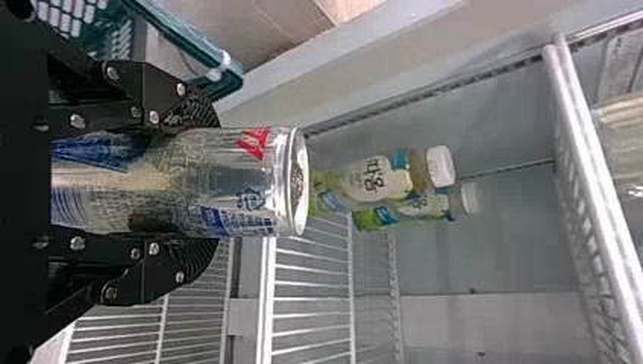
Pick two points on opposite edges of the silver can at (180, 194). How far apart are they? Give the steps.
Actual span ≈ 4.2 cm
Edge pixels: (179, 136), (181, 231)
Span in the image = √((181 − 179)² + (231 − 136)²) = 95 px
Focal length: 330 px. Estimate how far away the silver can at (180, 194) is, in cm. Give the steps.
Depth = focal length × actual span / span in the image = 330 × 4.2 / 95 = 14.6 cm
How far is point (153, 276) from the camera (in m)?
0.124
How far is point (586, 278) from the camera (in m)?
0.433
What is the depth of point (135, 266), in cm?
11.6
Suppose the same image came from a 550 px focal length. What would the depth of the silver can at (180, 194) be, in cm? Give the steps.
Depth = focal length × actual span / span in the image = 550 × 4.2 / 95 = 24.3 cm
